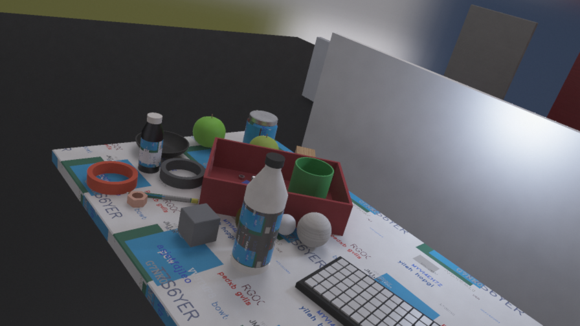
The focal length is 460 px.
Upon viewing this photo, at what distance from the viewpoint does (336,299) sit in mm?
736

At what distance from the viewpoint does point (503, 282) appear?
1.089 meters

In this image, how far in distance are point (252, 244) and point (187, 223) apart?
5.13 inches

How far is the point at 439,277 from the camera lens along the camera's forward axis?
890mm

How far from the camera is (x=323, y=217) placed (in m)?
0.863

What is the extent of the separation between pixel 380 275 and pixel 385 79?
2.005 ft

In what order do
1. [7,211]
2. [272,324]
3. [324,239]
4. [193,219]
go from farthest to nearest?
[7,211]
[324,239]
[193,219]
[272,324]

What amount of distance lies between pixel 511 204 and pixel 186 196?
0.733m

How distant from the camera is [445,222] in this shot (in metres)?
1.182

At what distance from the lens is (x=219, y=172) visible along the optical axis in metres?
1.054

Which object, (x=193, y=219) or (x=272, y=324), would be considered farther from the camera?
(x=193, y=219)

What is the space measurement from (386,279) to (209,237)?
33.5 centimetres

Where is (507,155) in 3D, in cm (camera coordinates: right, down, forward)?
(49.9, -1.7, 104.4)

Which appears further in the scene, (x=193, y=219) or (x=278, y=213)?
(x=193, y=219)

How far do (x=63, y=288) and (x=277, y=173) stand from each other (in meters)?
1.214

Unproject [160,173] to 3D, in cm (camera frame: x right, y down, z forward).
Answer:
(-27.5, 2.1, 96.9)

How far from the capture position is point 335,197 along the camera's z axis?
1.037 metres

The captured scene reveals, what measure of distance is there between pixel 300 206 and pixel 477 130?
49.4 centimetres

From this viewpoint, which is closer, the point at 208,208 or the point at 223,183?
the point at 208,208

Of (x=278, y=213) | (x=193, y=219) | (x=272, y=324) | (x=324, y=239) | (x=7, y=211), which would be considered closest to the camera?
(x=272, y=324)

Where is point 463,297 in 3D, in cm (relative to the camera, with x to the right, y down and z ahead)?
(32.5, 25.1, 85.0)

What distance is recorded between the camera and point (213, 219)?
0.794 metres

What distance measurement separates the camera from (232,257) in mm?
775
